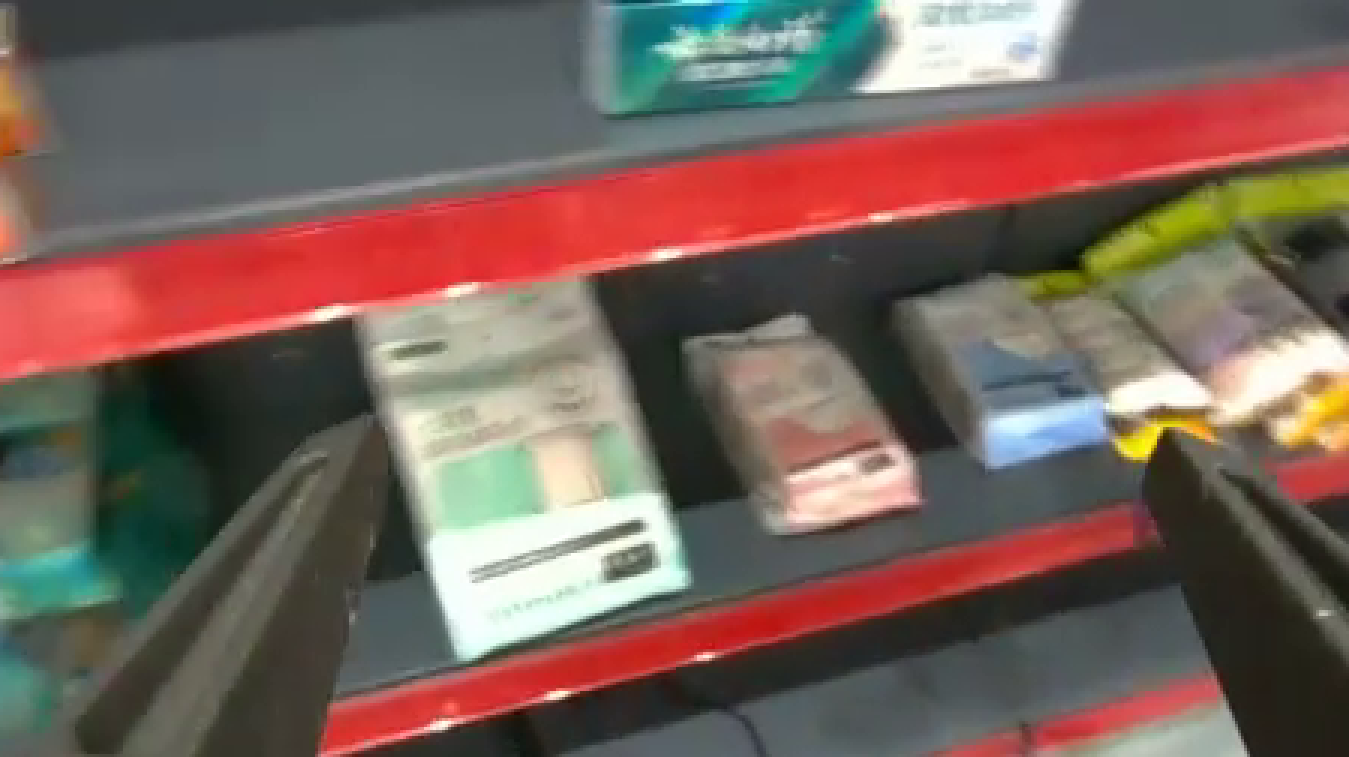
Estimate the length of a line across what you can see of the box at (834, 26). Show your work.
Real size ≈ 21.2 cm
Edge pixels: (587, 39), (1071, 14)
Size in pixels = √((1071 - 587)² + (39 - 14)²) = 485 px
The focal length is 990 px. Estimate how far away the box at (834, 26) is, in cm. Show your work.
Depth = focal length × real size / size in pixels = 990 × 21.2 / 485 = 43.3 cm
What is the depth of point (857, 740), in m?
1.099
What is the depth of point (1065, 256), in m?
0.992
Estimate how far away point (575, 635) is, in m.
0.709
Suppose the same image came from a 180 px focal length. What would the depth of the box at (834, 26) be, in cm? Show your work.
Depth = focal length × real size / size in pixels = 180 × 21.2 / 485 = 7.9 cm
